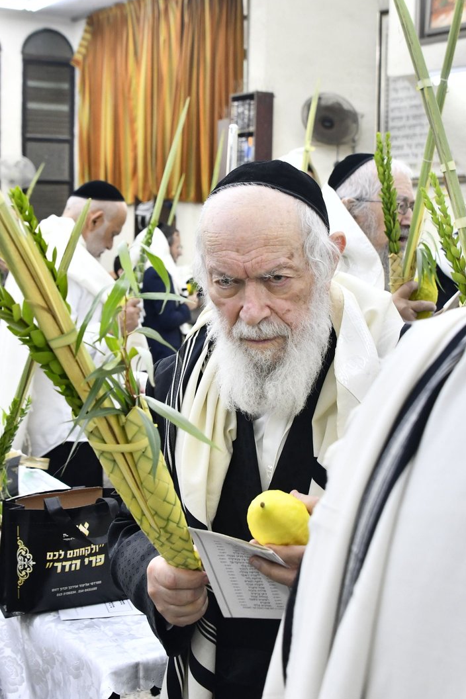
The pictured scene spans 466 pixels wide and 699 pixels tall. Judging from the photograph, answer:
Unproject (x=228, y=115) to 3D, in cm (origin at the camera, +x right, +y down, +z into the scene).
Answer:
(-4, -234, 918)

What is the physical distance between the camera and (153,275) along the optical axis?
5425mm

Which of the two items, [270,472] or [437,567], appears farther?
[270,472]

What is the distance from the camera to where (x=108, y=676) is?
6.21 ft

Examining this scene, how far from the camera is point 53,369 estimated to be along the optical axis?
3.56 ft

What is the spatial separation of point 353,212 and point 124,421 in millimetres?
2145

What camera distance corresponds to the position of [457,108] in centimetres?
658

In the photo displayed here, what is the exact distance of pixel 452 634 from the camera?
669 mm

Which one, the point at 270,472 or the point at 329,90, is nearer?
the point at 270,472

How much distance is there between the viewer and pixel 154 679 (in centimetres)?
194

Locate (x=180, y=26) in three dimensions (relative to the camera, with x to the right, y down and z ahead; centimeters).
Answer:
(-58, -357, 1009)

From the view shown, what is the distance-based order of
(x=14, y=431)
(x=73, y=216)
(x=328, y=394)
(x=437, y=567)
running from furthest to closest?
1. (x=73, y=216)
2. (x=14, y=431)
3. (x=328, y=394)
4. (x=437, y=567)

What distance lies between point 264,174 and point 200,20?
868cm

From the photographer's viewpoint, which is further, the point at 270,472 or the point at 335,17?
the point at 335,17

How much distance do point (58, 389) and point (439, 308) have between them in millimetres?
1724

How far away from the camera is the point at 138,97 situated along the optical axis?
426 inches

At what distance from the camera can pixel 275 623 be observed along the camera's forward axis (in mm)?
1532

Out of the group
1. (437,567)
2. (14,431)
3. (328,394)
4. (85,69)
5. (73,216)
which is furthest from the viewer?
(85,69)

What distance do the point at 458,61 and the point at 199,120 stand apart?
12.8 ft

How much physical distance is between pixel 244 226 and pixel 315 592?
897 mm

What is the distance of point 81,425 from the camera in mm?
1081

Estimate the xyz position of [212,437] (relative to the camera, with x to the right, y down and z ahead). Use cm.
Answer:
(-3, 15, 159)

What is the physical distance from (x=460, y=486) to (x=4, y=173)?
11.2 m
